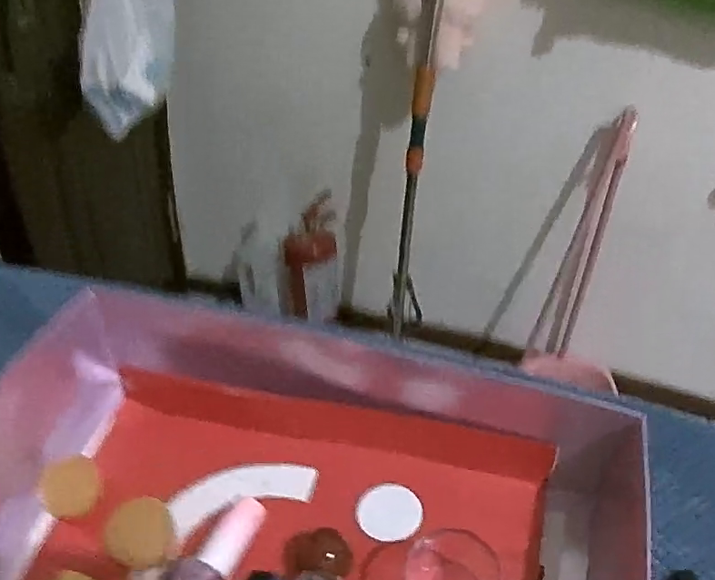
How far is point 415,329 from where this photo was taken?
142.4cm

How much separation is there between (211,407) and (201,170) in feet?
4.04

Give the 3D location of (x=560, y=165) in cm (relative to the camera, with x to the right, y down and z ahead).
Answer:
(40.2, -27.4, 109.1)

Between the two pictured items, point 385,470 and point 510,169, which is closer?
point 385,470

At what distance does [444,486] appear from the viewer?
268mm

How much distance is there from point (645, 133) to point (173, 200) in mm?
1174

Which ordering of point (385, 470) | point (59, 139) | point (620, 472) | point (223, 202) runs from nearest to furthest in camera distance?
1. point (620, 472)
2. point (385, 470)
3. point (59, 139)
4. point (223, 202)

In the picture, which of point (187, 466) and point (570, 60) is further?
point (570, 60)

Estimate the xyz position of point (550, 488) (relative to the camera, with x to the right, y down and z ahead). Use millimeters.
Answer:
(98, 101, 261)

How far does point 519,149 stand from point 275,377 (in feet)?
3.14

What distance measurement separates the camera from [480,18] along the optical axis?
0.97m

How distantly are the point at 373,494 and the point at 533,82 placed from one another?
0.98 meters

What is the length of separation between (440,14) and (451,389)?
86.2cm

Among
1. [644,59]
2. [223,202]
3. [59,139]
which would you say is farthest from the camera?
[223,202]

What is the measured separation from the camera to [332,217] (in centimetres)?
135.9

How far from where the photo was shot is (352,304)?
1.48m

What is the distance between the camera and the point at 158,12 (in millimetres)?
772

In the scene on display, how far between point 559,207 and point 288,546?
3.439ft

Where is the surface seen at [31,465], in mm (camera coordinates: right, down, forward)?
(-193, 84, 271)

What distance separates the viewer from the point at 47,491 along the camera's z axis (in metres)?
0.26

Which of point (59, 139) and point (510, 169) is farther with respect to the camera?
point (510, 169)

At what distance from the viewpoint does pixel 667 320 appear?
116.6 cm

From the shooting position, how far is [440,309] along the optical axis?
138.7 centimetres
